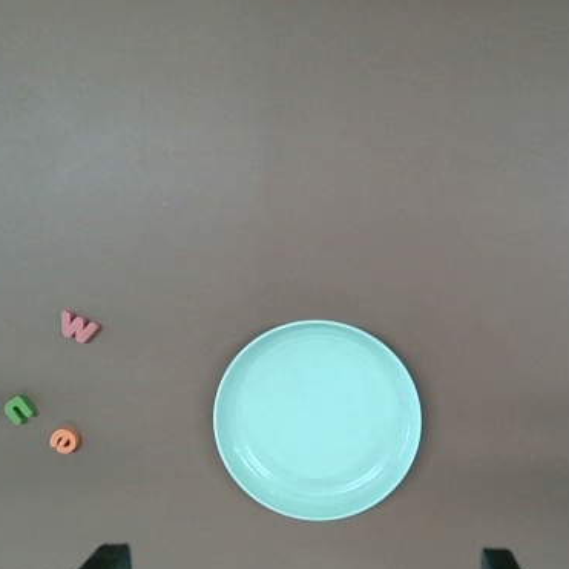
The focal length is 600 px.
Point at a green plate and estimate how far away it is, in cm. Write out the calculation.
Position in the image: (318, 420)
Endpoints: (213, 420), (422, 420)
Apparent span = 422 - 213 = 209 px
Physical span ≈ 20.0 cm
Depth = focal length · physical span / apparent span = 600 · 20.0 / 209 = 57.4 cm
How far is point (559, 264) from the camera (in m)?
0.557
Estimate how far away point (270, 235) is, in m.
0.562
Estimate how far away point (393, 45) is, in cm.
53.1
